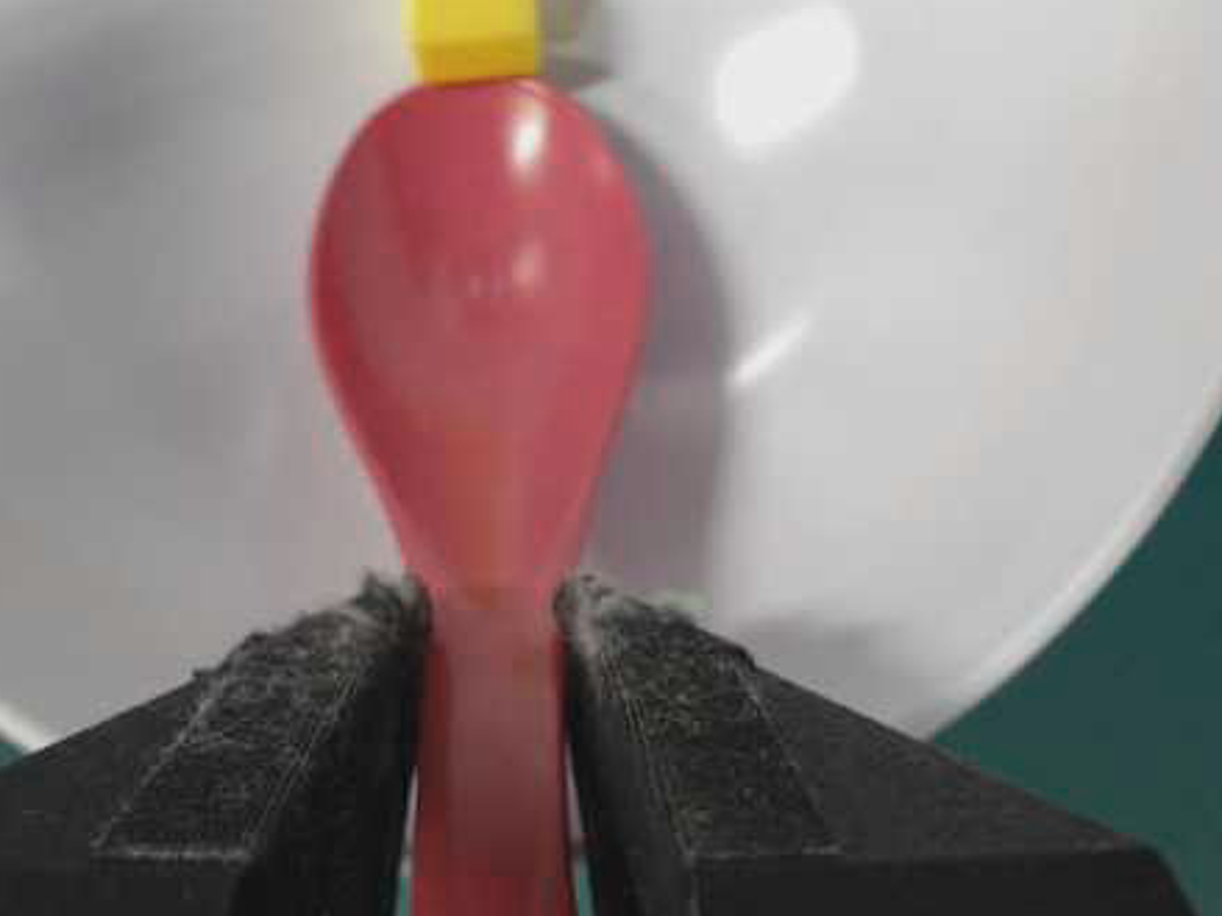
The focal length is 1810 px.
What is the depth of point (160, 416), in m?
0.208
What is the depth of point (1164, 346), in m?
0.163
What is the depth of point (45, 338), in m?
0.204
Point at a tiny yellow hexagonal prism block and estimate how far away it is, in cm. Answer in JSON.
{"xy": [474, 9], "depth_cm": 21.0}
